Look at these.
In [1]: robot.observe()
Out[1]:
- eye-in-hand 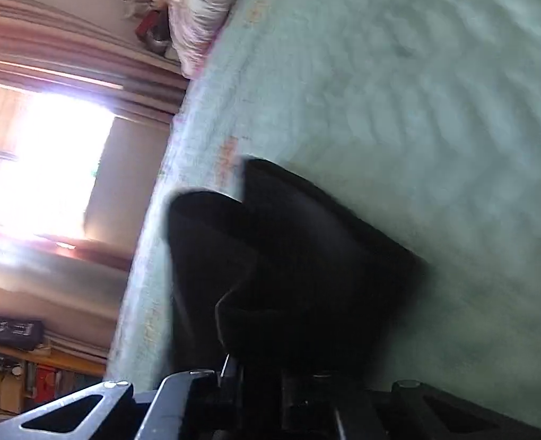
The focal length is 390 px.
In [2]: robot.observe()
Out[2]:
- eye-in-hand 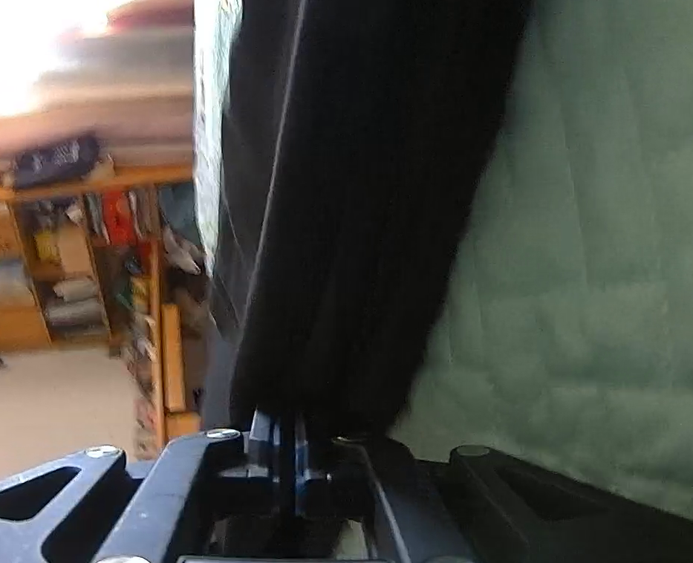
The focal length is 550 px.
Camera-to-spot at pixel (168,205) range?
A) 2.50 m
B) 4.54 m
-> A
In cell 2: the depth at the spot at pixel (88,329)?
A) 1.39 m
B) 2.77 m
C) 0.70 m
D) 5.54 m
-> B
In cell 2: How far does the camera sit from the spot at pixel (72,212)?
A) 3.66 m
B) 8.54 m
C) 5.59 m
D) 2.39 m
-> D
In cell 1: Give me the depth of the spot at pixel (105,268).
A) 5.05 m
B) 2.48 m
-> B
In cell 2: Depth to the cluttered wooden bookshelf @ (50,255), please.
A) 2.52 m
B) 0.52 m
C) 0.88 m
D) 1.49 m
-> A
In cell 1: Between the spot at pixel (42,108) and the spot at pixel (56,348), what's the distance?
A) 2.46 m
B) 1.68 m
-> B
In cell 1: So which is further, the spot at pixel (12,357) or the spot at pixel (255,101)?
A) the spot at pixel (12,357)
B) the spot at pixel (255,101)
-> A
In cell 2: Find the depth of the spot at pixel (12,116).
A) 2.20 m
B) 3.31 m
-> A
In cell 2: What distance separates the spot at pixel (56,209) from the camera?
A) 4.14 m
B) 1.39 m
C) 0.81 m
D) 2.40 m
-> D
